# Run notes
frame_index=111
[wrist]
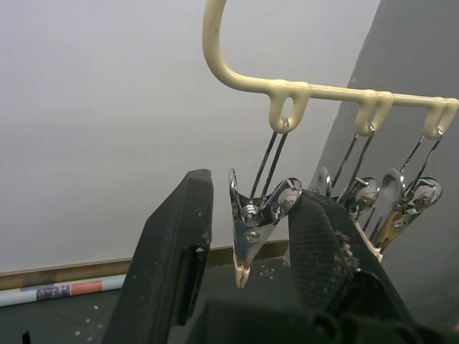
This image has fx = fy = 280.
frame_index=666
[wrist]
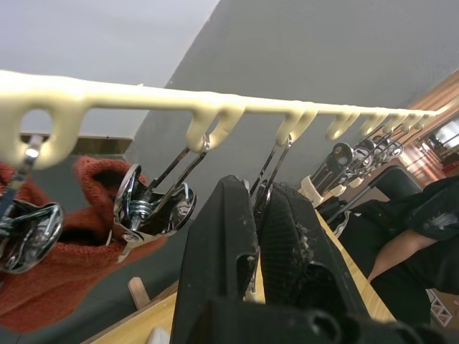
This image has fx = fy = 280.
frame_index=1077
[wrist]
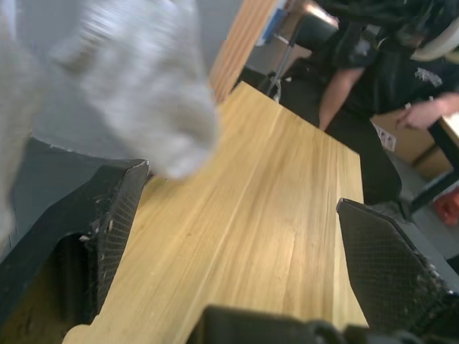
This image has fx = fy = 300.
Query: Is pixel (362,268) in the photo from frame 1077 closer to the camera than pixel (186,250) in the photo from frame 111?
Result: No.
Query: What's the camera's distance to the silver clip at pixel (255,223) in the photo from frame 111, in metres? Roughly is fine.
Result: 0.11 meters.
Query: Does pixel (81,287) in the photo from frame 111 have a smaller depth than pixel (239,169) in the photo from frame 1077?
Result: No.
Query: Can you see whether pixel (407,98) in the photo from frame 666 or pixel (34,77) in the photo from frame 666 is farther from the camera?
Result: Pixel (407,98) in the photo from frame 666.
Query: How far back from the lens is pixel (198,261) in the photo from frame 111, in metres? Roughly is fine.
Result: 0.06 meters.
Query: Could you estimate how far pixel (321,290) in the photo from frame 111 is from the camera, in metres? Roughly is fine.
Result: 0.07 meters.
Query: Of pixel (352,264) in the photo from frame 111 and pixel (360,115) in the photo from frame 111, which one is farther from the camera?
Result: Pixel (360,115) in the photo from frame 111.
